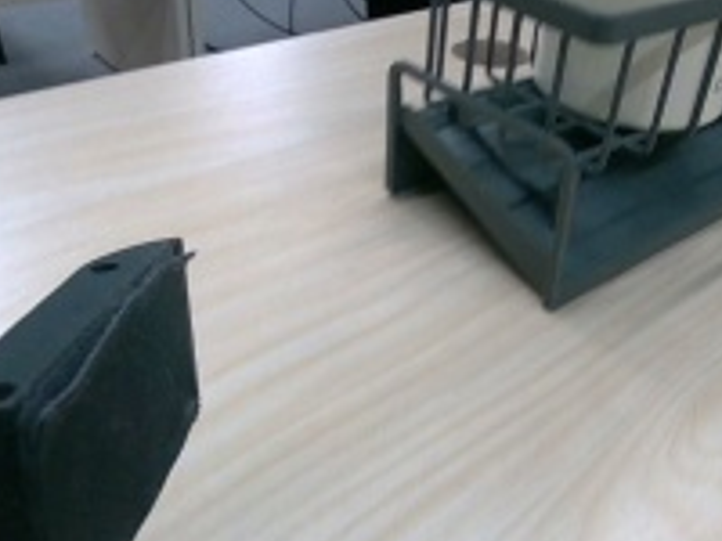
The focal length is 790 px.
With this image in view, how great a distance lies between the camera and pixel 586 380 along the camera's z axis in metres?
0.25

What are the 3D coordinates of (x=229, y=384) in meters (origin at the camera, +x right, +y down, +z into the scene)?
(-0.039, 0.034, 0.245)

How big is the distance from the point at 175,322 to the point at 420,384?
0.16 m

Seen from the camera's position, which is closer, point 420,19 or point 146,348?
point 146,348

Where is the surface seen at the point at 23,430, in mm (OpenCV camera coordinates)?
(-27, 13, 67)

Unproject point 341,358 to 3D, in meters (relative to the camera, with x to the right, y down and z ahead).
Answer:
(-0.006, 0.028, 0.256)

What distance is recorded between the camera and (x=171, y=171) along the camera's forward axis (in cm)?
34.7

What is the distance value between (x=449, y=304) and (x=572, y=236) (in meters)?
0.05

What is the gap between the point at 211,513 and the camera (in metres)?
0.21

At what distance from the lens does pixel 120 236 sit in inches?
12.02

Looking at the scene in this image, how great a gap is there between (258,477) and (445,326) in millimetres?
85

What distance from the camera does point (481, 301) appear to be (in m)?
0.28

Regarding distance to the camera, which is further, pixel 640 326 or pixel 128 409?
pixel 640 326

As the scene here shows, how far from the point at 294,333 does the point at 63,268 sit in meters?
0.09

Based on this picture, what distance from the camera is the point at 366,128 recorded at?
1.286 feet

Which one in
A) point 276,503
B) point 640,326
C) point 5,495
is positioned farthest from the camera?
point 640,326

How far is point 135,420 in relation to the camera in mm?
87

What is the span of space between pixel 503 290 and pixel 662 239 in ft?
0.23

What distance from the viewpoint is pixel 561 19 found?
0.23 m

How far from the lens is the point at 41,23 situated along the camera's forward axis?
2.29m

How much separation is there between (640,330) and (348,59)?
0.27 meters

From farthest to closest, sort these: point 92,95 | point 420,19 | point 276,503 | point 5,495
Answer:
point 420,19 → point 92,95 → point 276,503 → point 5,495

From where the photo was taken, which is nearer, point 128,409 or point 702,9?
point 128,409
